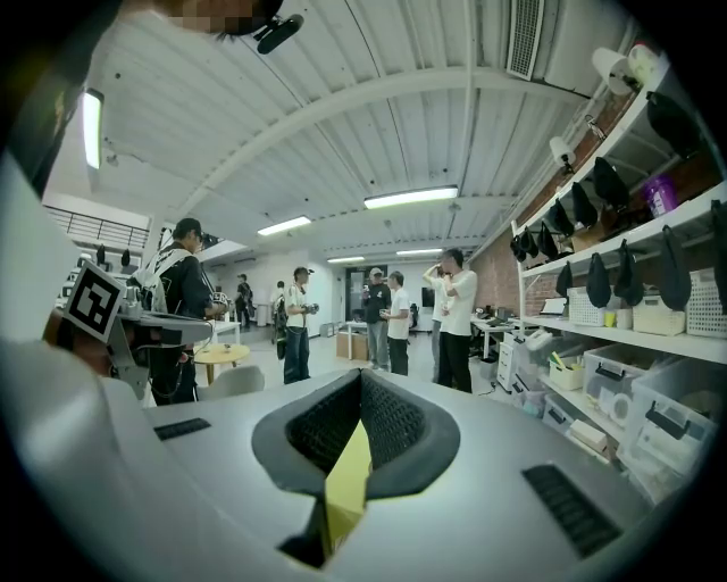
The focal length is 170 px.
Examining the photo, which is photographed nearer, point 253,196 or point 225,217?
point 253,196

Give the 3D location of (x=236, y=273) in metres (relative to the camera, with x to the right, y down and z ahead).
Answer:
(-4.339, -0.478, 5.035)

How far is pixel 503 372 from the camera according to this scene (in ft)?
5.55

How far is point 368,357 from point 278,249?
3.94m

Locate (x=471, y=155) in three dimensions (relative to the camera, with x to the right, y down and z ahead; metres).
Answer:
(1.220, -1.510, 1.482)

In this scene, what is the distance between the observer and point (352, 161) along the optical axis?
1769 mm

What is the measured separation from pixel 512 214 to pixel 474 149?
1.27m

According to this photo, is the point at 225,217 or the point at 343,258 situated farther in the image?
the point at 343,258

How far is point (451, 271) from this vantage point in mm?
1561

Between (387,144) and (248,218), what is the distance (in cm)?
286.4

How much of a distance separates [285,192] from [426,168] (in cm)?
200.1

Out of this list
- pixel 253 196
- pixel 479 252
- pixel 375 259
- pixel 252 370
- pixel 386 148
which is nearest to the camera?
pixel 252 370

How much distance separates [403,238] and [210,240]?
6.07m

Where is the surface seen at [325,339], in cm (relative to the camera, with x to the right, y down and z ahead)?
(-111.2, 146.0, 466.2)

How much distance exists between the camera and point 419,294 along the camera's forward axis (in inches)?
196.86

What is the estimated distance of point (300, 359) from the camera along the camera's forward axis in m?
1.98

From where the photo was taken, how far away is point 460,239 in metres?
3.87

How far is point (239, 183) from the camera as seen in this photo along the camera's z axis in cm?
189.6

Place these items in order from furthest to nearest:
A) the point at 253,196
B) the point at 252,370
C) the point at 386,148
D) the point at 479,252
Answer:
the point at 479,252 → the point at 253,196 → the point at 386,148 → the point at 252,370

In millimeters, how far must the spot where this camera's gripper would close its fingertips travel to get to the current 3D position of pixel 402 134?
2058

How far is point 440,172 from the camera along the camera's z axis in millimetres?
1846

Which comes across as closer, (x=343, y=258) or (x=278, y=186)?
(x=278, y=186)

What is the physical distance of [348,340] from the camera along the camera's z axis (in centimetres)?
322.0

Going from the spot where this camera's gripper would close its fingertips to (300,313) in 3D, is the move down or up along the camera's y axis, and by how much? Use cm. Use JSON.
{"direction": "down", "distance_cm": 25.3}

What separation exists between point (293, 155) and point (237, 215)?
76.16 inches

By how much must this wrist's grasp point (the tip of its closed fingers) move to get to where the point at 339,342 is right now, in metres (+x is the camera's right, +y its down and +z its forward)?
(-0.509, 1.049, 3.209)

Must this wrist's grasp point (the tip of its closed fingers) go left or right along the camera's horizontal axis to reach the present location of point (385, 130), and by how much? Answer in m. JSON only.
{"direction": "right", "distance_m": 0.209}
